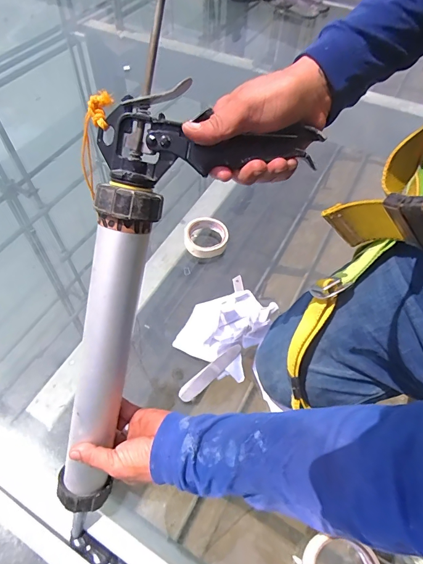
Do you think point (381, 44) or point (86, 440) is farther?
point (86, 440)

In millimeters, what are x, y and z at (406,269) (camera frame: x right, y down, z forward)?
(233, -16, 444)

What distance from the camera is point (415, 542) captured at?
21.3cm

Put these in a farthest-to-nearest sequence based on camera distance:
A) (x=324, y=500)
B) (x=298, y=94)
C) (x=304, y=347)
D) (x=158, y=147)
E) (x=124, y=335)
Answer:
(x=304, y=347)
(x=124, y=335)
(x=158, y=147)
(x=298, y=94)
(x=324, y=500)

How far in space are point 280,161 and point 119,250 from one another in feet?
0.565

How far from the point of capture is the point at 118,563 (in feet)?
1.518

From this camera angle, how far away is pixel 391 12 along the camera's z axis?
1.028ft

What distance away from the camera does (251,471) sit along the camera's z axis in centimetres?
30.4

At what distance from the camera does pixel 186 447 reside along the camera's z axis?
0.354m

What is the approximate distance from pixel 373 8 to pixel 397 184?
0.160m

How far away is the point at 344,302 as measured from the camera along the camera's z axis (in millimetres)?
474

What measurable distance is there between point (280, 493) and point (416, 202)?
0.237m

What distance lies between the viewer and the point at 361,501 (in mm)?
242

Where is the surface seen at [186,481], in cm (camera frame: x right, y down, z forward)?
(-2.6, 19.5, 35.4)

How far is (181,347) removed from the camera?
62.5 cm

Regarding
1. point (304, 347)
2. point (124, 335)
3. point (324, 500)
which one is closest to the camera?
point (324, 500)

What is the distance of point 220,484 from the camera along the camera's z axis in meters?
0.331

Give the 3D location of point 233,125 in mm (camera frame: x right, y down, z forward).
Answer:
(18, -134, 305)

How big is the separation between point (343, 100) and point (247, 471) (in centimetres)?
34.3

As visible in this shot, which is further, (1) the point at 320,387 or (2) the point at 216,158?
(1) the point at 320,387

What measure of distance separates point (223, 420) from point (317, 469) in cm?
11.5

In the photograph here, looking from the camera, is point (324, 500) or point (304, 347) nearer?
point (324, 500)

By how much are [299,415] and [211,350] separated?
31.9cm
